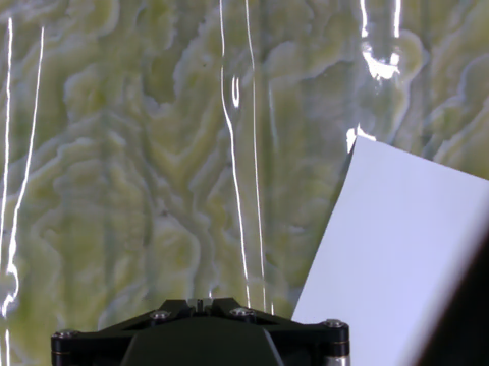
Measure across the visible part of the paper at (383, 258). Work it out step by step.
Real span ≈ 14.6 cm
Opposite edges: (323, 237), (456, 285)
Span in the image = √((456 − 323)² + (285 − 237)²) = 141 px
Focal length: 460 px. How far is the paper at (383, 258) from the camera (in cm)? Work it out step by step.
Distance = focal length × real span / span in the image = 460 × 14.6 / 141 = 47.6 cm
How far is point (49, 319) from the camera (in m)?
0.456
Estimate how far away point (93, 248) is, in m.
0.454
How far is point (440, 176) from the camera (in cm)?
46.1
